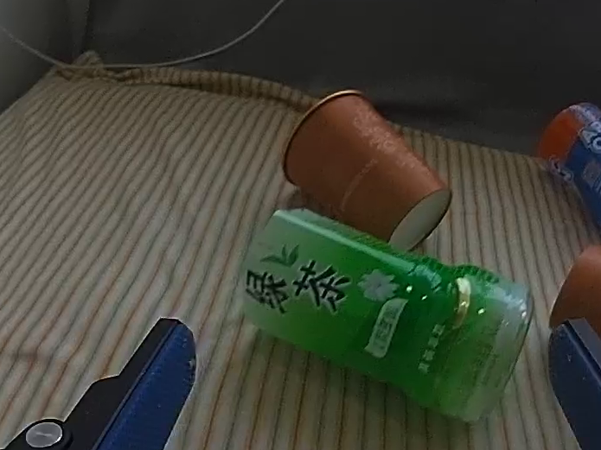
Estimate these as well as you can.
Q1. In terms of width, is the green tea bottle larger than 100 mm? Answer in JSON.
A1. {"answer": false}

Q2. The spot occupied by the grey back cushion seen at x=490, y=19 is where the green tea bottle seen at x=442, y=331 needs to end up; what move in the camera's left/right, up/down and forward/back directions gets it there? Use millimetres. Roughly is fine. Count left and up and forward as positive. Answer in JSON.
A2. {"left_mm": -73, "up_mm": 191, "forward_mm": 234}

